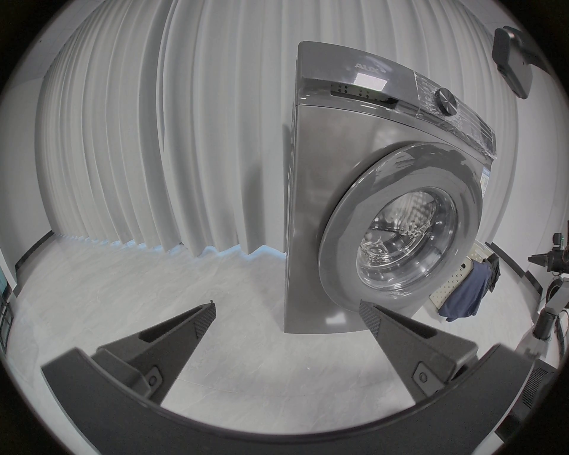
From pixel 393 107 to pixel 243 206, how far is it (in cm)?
75.2

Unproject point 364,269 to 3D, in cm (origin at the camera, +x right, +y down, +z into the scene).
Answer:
(22.3, 11.8, 39.5)

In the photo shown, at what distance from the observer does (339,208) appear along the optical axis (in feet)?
0.826

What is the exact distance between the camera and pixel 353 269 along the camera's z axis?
33.6cm

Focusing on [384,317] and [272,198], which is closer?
[384,317]

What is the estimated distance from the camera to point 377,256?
445mm

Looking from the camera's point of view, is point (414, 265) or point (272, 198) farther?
point (272, 198)

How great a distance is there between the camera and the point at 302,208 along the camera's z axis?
28.8 centimetres

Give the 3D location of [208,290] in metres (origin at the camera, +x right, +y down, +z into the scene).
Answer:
(-0.397, 0.329, 0.721)

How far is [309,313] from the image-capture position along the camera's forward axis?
1.498 feet

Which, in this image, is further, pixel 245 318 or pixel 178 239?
pixel 178 239

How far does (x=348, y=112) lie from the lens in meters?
0.200

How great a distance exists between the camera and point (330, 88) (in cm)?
18.2

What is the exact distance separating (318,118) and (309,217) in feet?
0.581

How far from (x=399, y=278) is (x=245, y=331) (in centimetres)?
60.2

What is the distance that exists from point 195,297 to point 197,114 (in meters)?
0.917

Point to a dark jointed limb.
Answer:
(553, 296)

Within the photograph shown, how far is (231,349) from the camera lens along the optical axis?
1.567 ft
